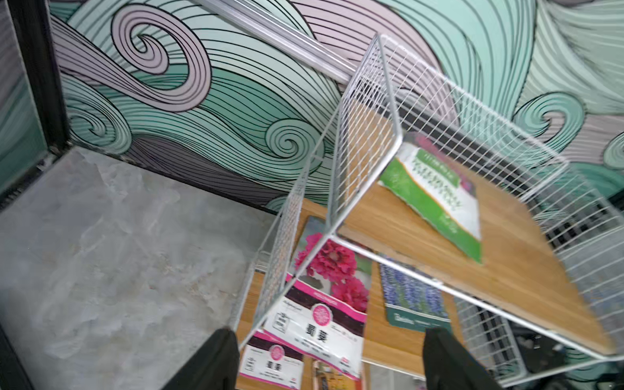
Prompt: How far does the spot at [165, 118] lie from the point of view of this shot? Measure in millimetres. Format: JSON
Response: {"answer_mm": 582}

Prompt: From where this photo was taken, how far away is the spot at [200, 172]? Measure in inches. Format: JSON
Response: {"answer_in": 26.4}

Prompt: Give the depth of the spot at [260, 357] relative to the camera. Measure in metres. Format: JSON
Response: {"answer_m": 0.485}

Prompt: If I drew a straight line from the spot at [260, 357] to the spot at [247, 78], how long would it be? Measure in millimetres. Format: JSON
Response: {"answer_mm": 475}

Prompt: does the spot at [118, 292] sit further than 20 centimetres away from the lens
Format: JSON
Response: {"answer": true}

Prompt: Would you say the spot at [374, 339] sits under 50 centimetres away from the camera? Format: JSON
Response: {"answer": true}

